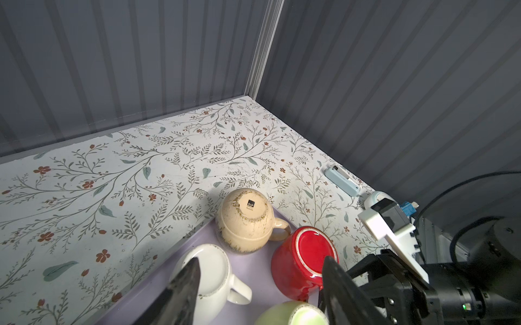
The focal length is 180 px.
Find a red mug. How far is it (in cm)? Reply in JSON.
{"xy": [297, 260], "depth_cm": 26.6}
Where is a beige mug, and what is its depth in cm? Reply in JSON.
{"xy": [247, 221], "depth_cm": 27.6}
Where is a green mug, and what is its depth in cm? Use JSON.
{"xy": [292, 313], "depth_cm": 20.2}
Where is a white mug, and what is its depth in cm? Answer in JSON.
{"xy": [218, 282], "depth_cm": 20.0}
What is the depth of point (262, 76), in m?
0.74
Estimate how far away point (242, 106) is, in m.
0.68
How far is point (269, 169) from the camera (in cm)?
50.1
